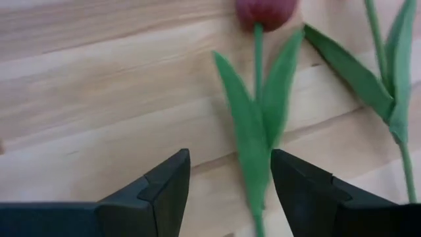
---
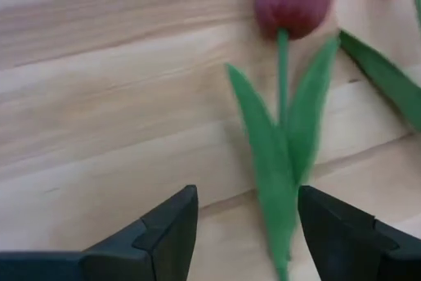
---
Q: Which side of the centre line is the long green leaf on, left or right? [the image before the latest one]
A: right
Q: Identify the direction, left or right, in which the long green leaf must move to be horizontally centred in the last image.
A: left
